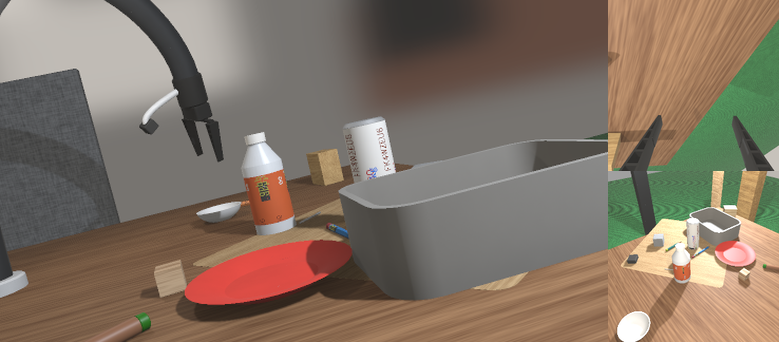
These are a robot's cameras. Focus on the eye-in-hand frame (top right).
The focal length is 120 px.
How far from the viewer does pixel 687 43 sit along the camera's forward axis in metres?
0.20

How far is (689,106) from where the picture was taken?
11.86 inches

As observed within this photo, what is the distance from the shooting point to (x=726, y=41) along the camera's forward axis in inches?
8.44

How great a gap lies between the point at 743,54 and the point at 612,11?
8.85 inches

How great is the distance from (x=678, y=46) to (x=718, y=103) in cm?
153.1

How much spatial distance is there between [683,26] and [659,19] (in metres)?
0.04

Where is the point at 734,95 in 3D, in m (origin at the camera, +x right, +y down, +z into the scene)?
(0.560, 0.134, 1.617)

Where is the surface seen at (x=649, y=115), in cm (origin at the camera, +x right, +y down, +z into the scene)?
(-10.4, 7.2, 28.9)

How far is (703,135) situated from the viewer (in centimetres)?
211.3

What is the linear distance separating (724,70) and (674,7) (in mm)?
148

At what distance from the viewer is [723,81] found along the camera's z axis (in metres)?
0.27

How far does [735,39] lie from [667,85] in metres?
0.16

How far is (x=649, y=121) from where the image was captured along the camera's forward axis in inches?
11.88

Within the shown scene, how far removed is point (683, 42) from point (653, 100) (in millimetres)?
140

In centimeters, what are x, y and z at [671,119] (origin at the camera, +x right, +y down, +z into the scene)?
(-5.8, 9.1, 31.7)

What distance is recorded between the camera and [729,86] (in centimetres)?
149.5

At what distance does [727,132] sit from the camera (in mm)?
2239

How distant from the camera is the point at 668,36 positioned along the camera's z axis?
18.9cm
